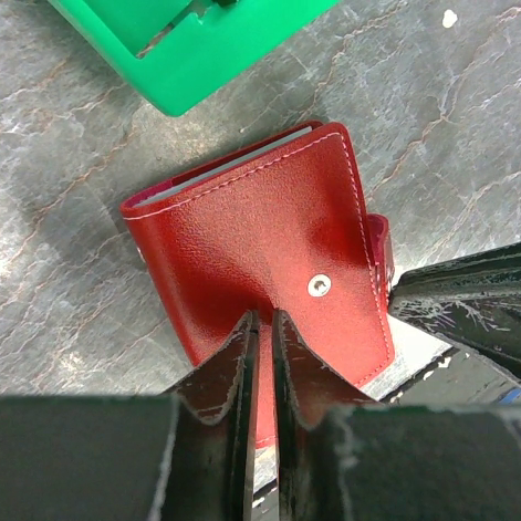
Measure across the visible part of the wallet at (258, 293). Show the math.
Physical size ≈ 8.2 cm
Opposite edges: (176, 331), (389, 235)
Apparent size = sqrt((389 - 176)^2 + (331 - 235)^2) = 234 px
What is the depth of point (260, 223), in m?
0.138
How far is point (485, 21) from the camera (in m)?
0.174
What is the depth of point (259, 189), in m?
0.134
